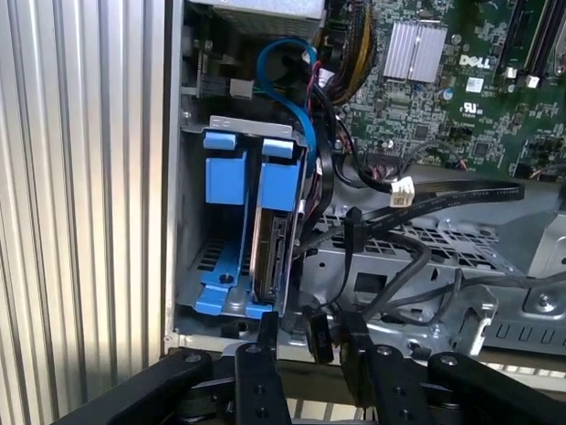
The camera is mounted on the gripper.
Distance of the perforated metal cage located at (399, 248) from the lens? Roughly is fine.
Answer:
Approximately 30 centimeters.
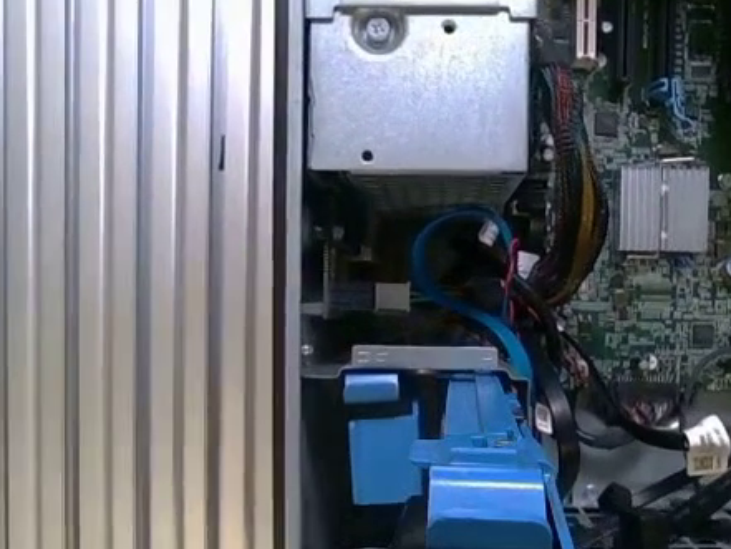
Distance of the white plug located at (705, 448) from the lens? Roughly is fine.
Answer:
Approximately 19 centimeters.
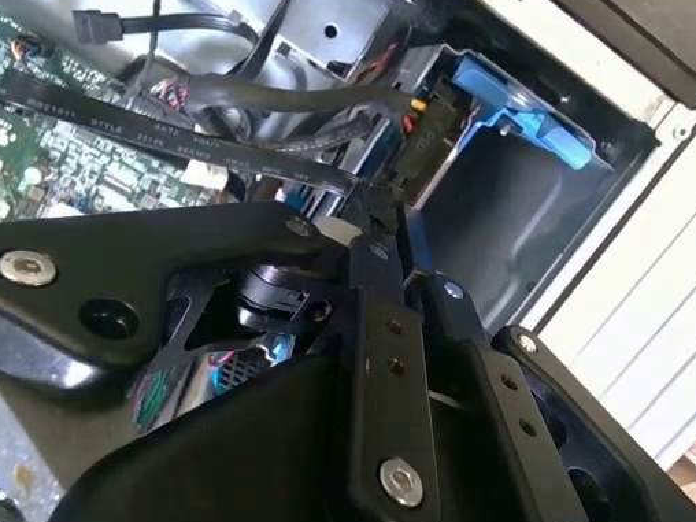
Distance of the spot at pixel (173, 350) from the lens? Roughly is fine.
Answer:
Approximately 9 centimeters.
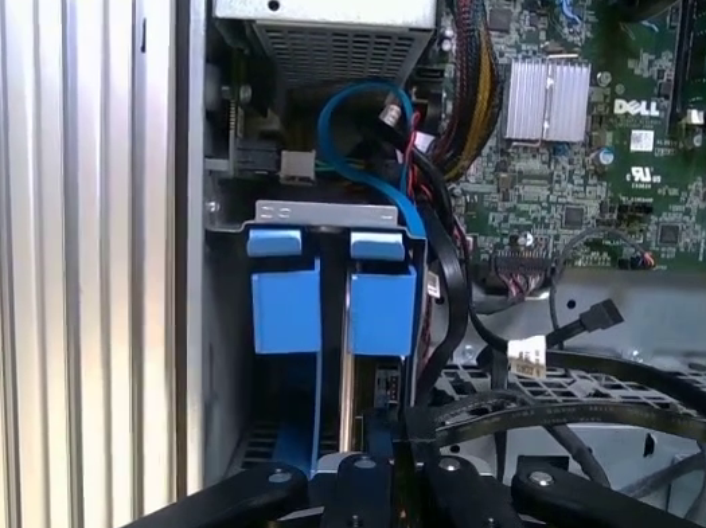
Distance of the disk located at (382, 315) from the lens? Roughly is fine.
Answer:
Approximately 17 centimeters.
